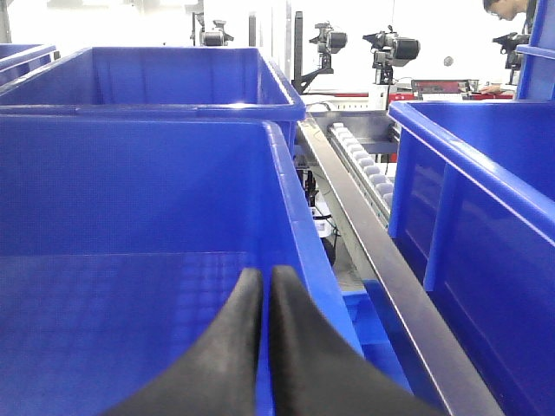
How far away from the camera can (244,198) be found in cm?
45.6

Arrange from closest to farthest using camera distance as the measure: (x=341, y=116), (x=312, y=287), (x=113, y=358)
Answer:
(x=312, y=287), (x=113, y=358), (x=341, y=116)

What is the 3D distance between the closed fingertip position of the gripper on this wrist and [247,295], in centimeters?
2.3

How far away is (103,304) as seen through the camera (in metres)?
0.404

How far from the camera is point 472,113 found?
50.4 cm

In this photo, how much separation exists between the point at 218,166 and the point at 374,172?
15.91 inches

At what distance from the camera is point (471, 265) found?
0.357 metres

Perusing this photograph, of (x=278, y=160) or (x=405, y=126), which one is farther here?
(x=405, y=126)

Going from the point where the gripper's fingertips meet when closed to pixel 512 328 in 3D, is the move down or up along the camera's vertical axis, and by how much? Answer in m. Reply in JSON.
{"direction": "down", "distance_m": 0.069}

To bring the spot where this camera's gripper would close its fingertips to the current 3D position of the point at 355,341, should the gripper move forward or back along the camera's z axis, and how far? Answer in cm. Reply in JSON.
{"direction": "forward", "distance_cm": 4.8}

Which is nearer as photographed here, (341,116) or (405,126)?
(405,126)

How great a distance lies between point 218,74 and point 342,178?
39.8 cm

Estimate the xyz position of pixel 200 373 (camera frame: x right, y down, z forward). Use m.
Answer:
(-0.011, 0.029, 0.069)

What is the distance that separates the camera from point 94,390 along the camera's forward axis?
1.042 feet

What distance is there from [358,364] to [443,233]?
0.353 metres

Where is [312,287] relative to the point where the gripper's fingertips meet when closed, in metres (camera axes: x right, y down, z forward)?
(0.021, 0.016, 0.081)

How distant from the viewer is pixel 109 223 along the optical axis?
458 millimetres

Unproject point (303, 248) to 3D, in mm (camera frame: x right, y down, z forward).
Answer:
(20, 32, 233)

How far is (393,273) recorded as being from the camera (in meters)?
0.412

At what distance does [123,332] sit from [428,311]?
26.2cm

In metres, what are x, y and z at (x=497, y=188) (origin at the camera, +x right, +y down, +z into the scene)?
(0.157, -0.001, 0.295)

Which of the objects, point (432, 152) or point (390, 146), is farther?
point (390, 146)

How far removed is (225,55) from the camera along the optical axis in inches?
34.10

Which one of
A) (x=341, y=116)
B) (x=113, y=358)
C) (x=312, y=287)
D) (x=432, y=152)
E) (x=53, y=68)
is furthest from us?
(x=341, y=116)

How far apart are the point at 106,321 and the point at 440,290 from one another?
0.309m

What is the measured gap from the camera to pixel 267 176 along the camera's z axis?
1.271 feet

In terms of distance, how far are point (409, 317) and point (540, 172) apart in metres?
0.327
